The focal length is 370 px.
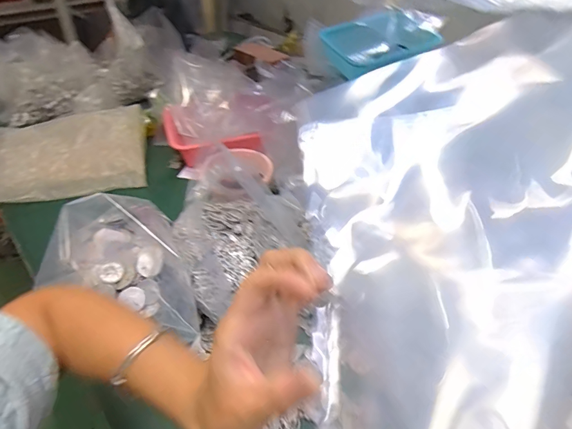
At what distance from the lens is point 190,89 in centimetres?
86.2

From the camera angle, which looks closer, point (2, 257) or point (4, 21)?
point (2, 257)

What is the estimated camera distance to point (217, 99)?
2.852ft

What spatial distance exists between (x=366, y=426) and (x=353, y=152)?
345mm

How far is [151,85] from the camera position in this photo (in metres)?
1.11

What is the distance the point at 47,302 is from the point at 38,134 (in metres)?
0.68

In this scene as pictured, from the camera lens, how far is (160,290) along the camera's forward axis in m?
0.55

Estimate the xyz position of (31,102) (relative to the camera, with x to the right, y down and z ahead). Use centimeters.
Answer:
(-69.3, -30.5, 97.7)

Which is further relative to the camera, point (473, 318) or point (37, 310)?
point (37, 310)

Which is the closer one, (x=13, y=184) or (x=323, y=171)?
(x=323, y=171)

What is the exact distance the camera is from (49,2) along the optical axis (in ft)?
5.13

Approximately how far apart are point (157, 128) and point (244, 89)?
25.3 cm

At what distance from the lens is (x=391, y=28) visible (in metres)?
0.99

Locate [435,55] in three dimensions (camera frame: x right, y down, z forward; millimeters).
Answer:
(123, -132, 319)

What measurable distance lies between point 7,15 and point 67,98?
116.7 centimetres

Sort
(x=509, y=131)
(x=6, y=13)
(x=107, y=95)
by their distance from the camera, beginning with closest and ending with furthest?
(x=509, y=131) → (x=107, y=95) → (x=6, y=13)

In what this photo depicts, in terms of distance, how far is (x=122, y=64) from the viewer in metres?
1.11

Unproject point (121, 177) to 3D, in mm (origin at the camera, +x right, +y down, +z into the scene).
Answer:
(-379, -85, 836)

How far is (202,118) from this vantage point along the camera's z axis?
88.5 centimetres

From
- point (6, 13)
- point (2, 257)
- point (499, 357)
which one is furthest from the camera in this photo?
point (6, 13)

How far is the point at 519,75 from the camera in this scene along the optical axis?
0.27 m

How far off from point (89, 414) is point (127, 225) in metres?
0.80

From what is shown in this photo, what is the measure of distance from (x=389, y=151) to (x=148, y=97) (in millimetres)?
936
